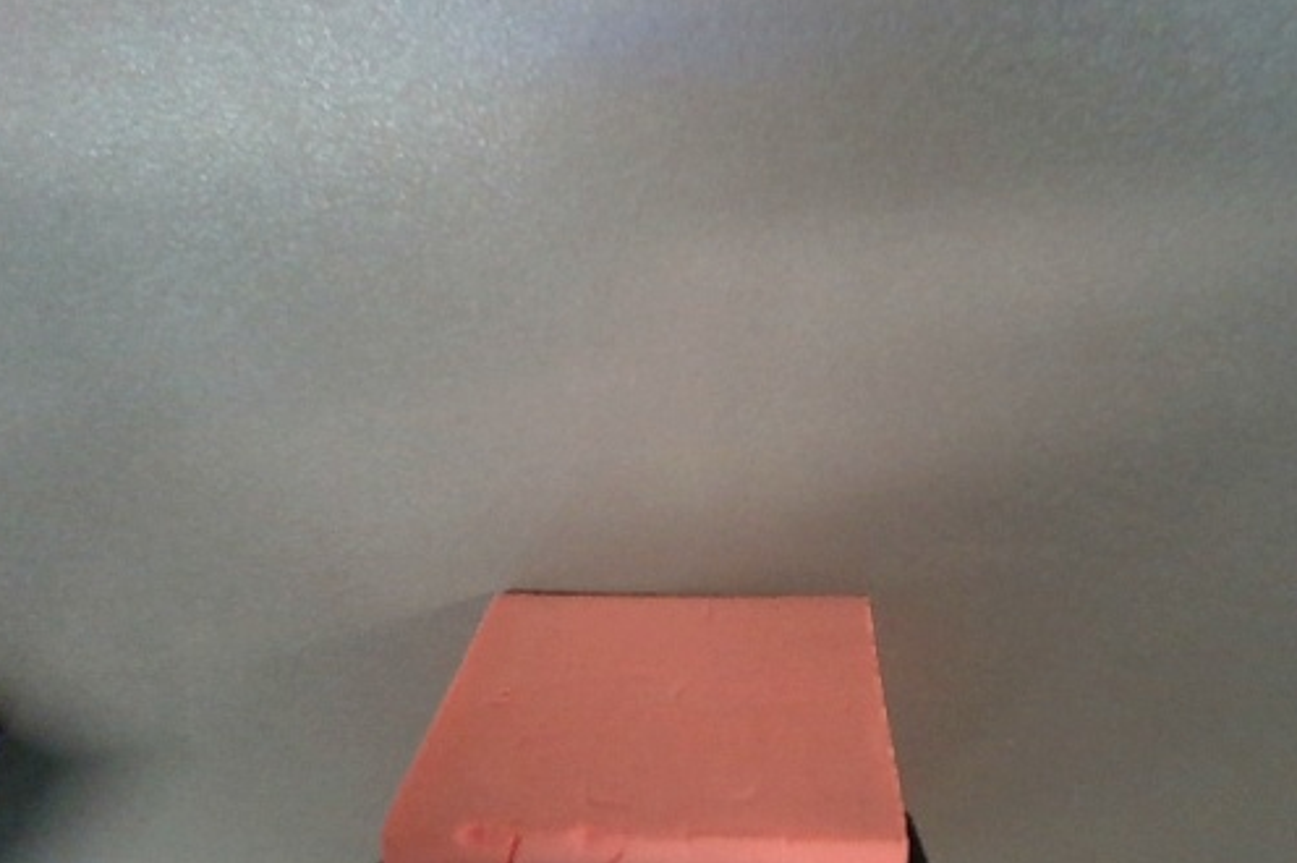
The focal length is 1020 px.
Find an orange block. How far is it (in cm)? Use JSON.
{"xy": [647, 832], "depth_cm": 12.0}
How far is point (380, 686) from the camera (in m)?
0.181
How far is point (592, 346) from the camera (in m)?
0.154
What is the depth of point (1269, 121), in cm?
13.8
